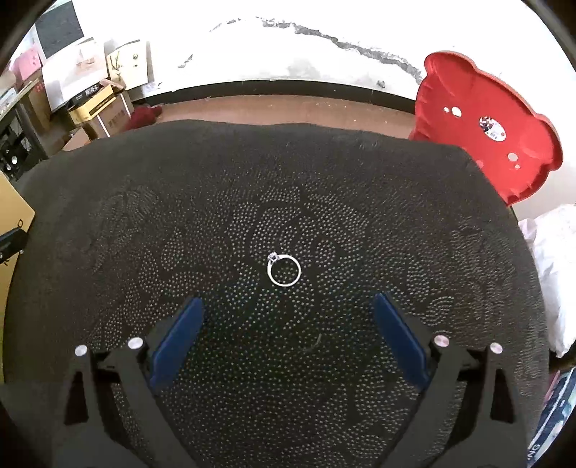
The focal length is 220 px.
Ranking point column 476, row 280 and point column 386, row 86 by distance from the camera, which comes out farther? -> point column 386, row 86
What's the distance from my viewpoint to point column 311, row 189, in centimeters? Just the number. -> 16.1
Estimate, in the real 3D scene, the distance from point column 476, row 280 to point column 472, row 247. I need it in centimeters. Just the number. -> 3.0
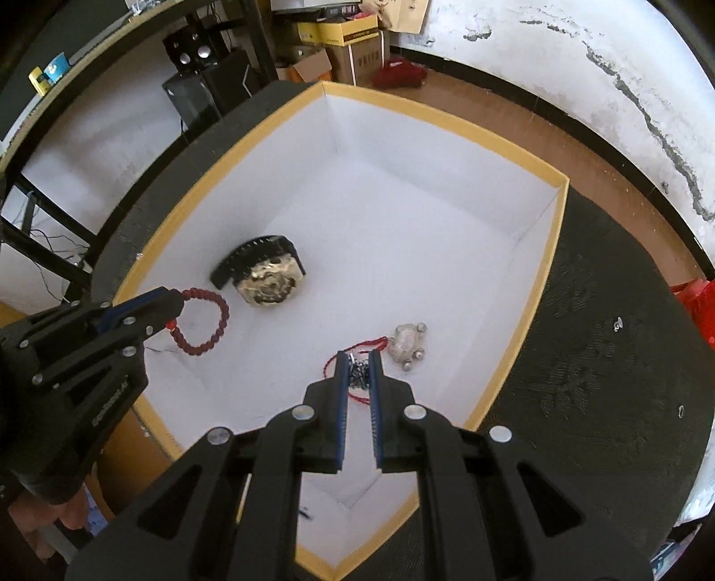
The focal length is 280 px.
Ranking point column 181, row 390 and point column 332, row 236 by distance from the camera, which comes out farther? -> point column 332, row 236
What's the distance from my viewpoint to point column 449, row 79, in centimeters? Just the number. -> 107.4
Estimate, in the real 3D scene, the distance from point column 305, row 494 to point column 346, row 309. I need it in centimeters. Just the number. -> 16.5
